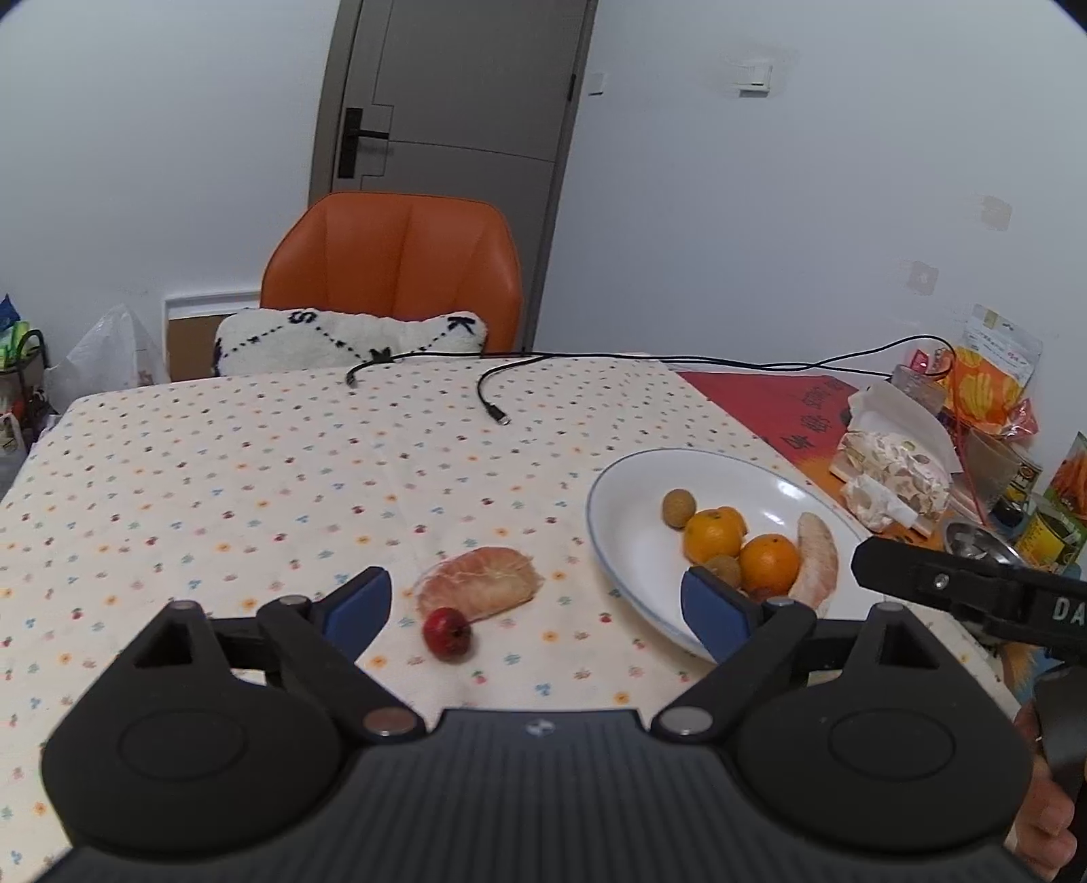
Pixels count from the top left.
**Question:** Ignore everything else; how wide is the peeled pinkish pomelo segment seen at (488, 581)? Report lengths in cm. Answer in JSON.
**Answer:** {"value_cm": 3.6}

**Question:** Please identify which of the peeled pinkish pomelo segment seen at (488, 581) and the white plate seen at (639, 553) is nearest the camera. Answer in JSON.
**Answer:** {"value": "peeled pinkish pomelo segment"}

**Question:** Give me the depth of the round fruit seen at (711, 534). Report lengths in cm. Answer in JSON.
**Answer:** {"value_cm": 30.0}

